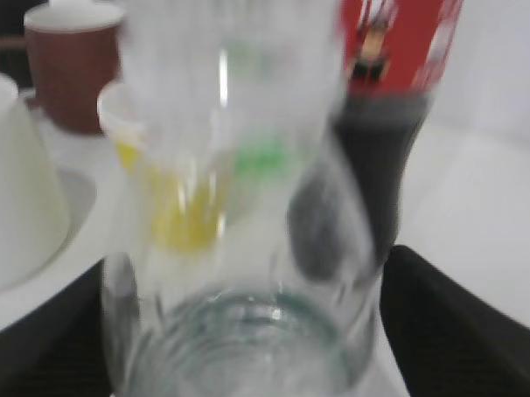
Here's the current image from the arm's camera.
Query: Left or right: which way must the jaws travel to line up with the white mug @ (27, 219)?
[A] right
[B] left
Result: B
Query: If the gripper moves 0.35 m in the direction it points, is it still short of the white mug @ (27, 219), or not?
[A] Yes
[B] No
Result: B
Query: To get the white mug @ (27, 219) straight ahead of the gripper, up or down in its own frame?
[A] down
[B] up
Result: A
